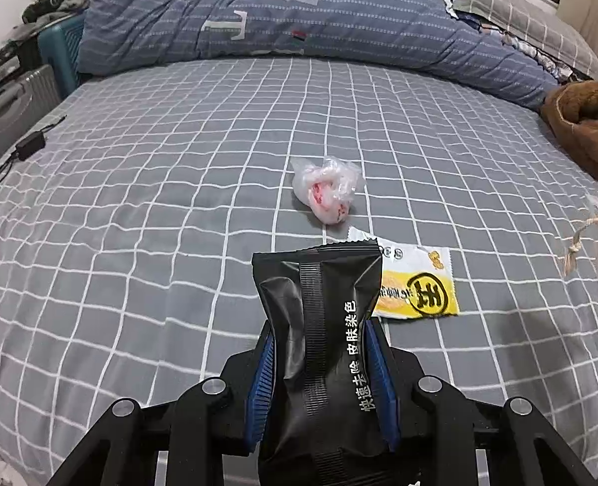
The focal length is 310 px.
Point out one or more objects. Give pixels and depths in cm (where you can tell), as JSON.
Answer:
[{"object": "crumpled clear plastic ball", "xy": [329, 191]}, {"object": "flat yellow-and-white wrapper", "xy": [414, 285], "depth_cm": 25.5}, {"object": "rumpled blue striped quilt", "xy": [302, 24], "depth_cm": 64.0}, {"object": "black sachet", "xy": [323, 368], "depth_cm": 10.2}, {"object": "bed", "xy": [123, 228], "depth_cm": 30.1}]

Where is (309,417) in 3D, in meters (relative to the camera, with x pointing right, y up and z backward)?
(0.003, -0.058, -0.090)

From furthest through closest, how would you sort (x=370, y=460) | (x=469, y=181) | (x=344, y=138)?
(x=344, y=138), (x=469, y=181), (x=370, y=460)

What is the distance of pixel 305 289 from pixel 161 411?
0.236 ft

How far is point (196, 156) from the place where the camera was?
396 millimetres

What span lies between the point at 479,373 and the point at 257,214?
0.857 feet

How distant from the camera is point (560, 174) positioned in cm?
44.3

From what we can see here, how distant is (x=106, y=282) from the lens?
25.3 centimetres

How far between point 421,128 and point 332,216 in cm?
32.3

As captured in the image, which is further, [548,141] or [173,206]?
[548,141]

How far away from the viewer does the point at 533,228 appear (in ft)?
1.07

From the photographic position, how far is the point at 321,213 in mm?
294

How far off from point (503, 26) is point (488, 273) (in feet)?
2.92

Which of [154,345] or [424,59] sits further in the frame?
[424,59]

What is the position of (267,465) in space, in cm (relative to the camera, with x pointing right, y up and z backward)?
(-1.2, -7.1, -8.0)

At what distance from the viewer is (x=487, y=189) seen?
0.37 metres

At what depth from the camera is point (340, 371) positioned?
10.2cm

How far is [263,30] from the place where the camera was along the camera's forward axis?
661mm
